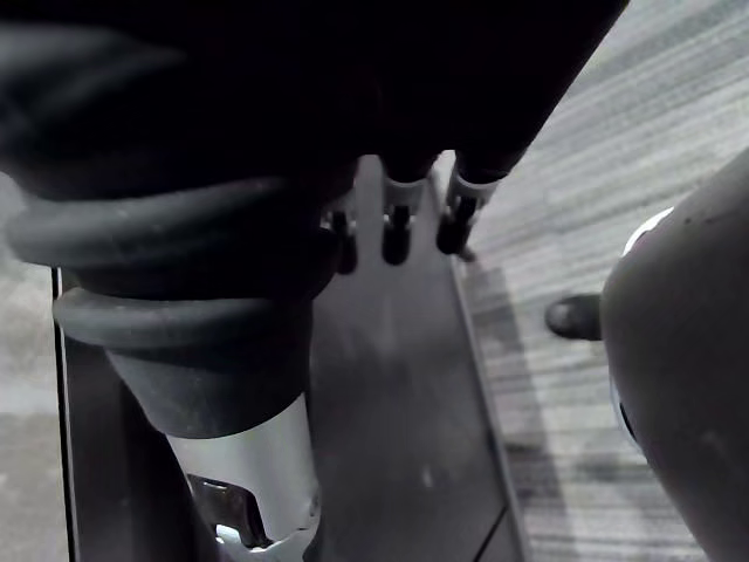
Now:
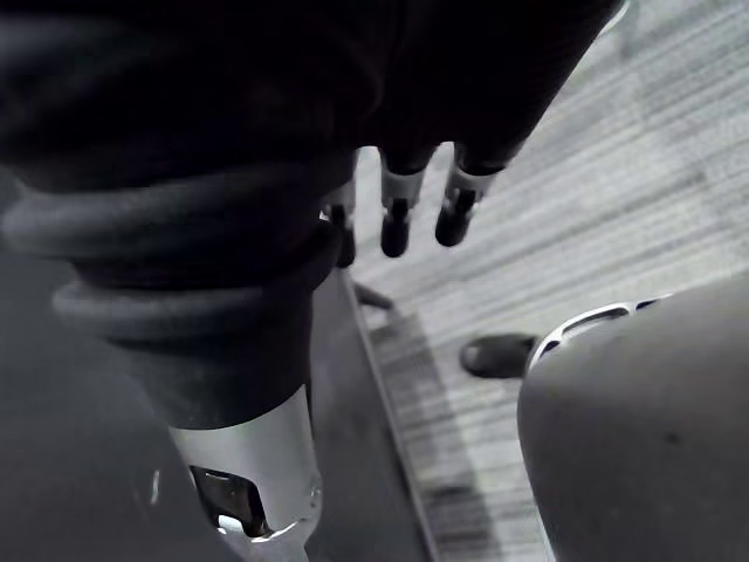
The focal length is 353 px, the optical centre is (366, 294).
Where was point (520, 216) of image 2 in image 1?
[637, 162]
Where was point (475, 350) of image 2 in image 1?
[564, 309]
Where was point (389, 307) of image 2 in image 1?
[471, 259]
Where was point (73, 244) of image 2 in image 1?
on the gripper
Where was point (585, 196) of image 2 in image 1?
[722, 142]
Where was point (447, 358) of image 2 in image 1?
[530, 316]
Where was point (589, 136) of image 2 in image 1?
[733, 73]
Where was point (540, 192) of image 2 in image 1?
[666, 136]
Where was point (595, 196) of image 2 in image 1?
[733, 142]
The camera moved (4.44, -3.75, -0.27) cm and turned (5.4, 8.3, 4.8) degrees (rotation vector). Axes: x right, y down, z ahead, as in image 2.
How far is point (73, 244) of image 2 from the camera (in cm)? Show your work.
Match in image 1: it moves with the camera, so can't triangulate
Estimated depth: about 4.8 cm
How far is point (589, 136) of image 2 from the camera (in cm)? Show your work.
Match in image 1: (733, 73)
Lens distortion: too large to triangulate
Estimated depth: about 52.7 cm
